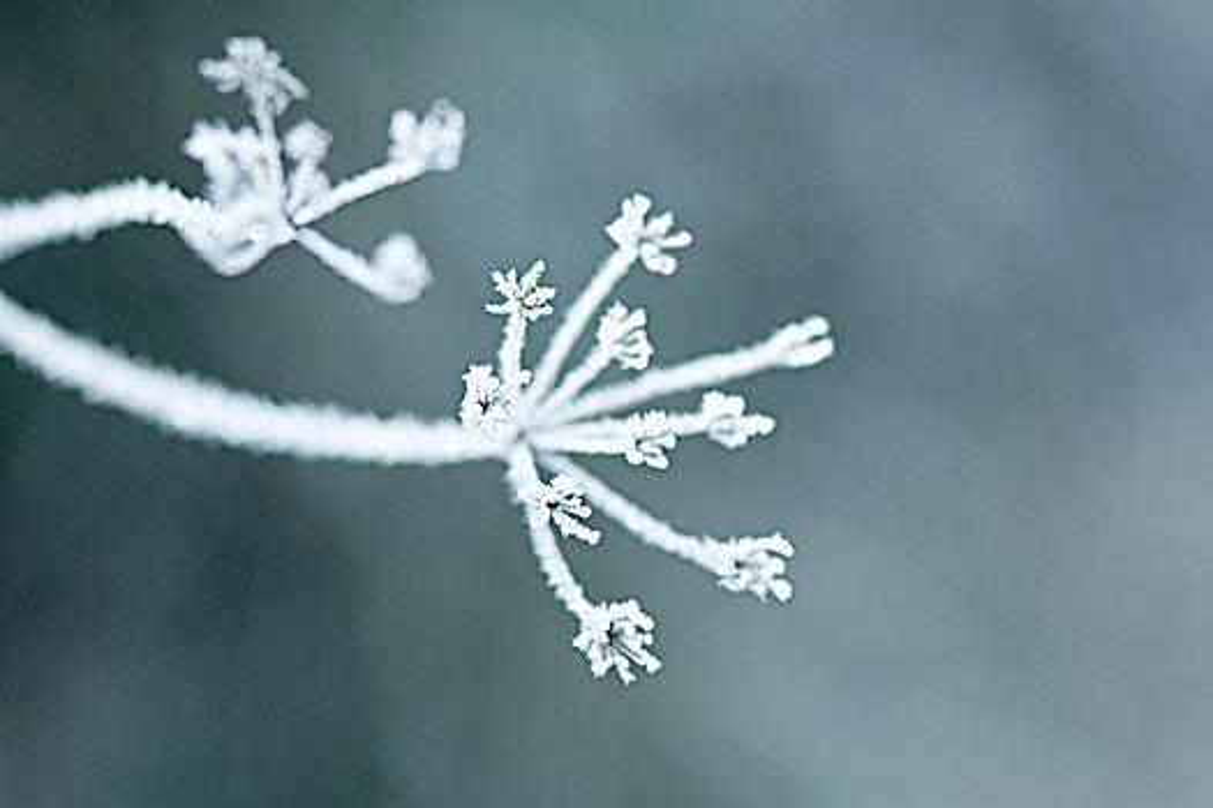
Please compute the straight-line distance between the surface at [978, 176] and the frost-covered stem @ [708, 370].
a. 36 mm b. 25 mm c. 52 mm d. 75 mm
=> c.
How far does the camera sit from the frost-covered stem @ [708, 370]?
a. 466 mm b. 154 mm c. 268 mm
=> c.
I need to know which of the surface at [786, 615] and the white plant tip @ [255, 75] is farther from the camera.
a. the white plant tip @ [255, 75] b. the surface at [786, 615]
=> b.
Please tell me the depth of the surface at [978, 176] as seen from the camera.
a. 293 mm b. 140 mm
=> a.
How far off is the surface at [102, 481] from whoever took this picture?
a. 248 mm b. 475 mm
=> a.
